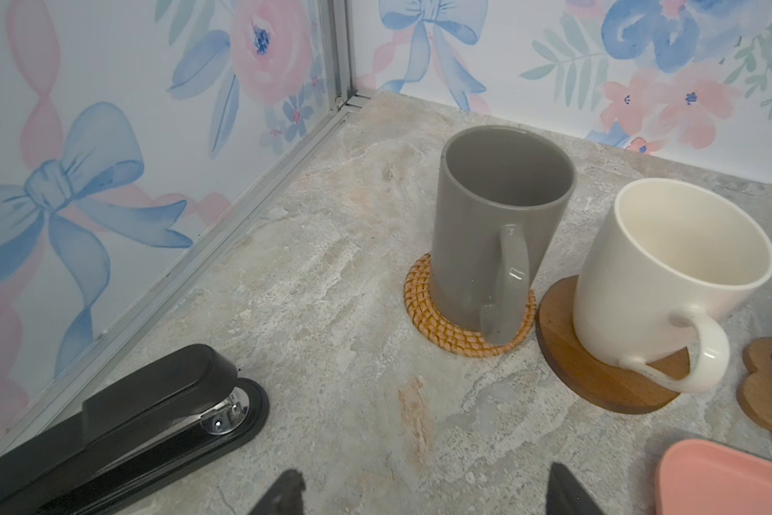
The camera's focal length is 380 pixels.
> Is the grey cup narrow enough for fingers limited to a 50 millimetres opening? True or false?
False
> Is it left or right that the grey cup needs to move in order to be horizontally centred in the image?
Left
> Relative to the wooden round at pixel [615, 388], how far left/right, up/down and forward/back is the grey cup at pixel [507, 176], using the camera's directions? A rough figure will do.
71 millimetres to the left; 133 millimetres up; 4 millimetres forward
